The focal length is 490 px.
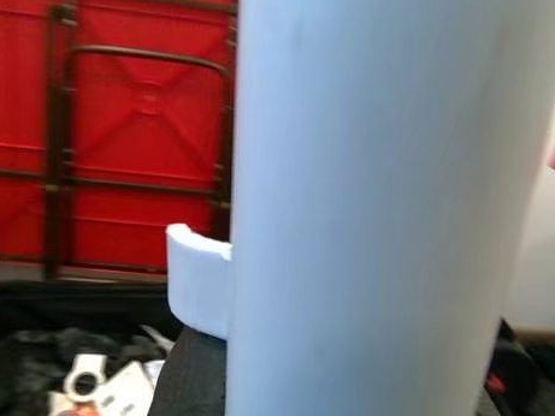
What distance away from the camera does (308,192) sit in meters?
0.080

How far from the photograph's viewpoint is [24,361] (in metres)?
0.820

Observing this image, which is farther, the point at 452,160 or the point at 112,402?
the point at 112,402

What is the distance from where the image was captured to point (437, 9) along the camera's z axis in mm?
70

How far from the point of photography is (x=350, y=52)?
0.238 ft

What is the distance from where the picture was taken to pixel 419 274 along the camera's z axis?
0.081 metres

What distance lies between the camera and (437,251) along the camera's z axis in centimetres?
8.0

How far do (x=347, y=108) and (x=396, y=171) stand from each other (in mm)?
12

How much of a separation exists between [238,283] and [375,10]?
4.7 cm

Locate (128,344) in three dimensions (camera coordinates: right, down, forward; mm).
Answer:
(-286, 261, 911)

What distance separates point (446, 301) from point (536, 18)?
0.044 meters

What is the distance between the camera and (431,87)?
72 mm

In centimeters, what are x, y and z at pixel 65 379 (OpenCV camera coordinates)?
(-38.2, 31.0, 84.8)

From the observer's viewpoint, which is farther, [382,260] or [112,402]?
[112,402]

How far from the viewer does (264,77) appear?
8.0cm

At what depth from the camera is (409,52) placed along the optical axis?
71mm

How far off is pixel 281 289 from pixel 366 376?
0.021 meters

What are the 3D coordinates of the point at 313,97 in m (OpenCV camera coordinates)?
(0.005, -0.017, 0.076)

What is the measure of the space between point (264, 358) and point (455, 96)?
0.050 meters

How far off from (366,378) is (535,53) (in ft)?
0.188

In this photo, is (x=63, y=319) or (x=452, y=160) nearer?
(x=452, y=160)
